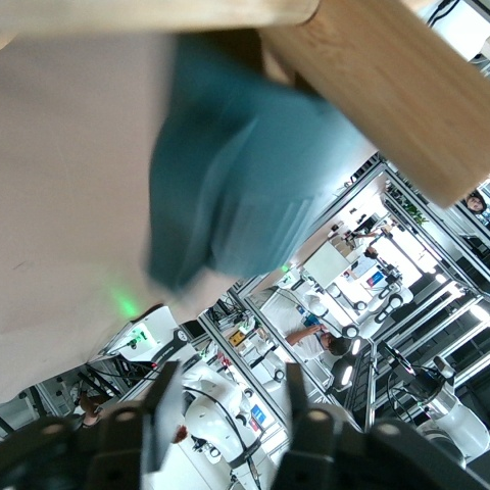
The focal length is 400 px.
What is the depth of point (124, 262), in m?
0.767
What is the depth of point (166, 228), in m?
0.143
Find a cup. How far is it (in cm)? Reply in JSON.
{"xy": [245, 174], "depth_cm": 11.5}
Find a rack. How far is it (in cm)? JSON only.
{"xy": [408, 92], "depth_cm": 7.6}
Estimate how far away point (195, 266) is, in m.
0.150
